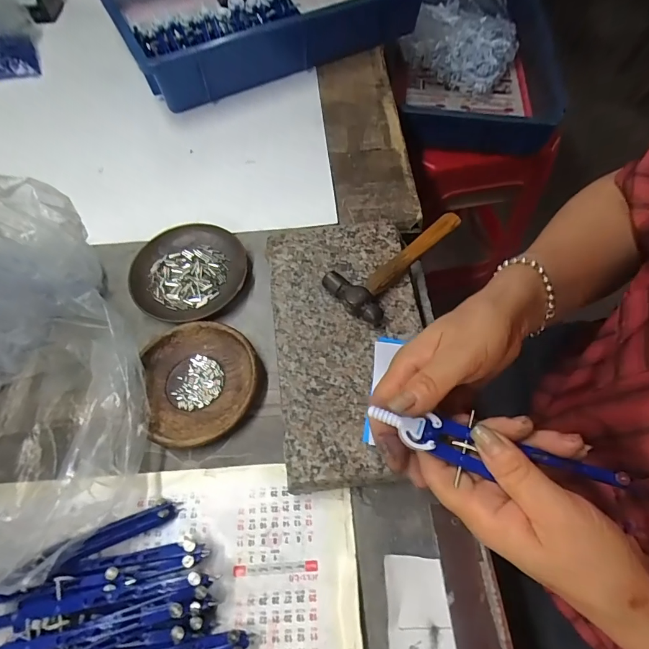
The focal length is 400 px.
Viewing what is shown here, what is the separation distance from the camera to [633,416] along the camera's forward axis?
230 mm

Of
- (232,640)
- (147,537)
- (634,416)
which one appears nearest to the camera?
(634,416)

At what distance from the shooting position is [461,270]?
0.96 meters

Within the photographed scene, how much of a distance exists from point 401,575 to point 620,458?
0.547 ft

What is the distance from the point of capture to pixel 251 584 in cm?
29.1

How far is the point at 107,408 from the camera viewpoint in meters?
0.32

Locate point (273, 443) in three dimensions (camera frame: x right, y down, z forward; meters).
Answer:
(-0.044, 0.102, 0.338)

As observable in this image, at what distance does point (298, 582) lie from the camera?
29.0 cm

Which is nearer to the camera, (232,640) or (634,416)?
(634,416)

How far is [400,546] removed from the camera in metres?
0.30

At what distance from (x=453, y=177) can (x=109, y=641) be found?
0.75 m

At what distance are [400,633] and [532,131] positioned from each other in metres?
0.69

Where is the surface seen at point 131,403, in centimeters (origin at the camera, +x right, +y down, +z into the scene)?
(-15.8, 6.5, 32.4)

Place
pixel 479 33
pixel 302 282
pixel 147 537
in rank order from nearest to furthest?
1. pixel 147 537
2. pixel 302 282
3. pixel 479 33

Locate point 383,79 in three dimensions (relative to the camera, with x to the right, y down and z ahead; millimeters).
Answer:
(87, -360, 582)

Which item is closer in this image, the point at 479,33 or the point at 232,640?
the point at 232,640

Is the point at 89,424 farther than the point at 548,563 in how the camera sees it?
Yes

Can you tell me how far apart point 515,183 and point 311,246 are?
1.809 feet

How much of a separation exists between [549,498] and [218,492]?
9.31 inches

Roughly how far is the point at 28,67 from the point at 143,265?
449 millimetres

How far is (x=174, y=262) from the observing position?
41.9 cm

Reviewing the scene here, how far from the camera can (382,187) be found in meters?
0.47

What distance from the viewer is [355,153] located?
0.51 meters
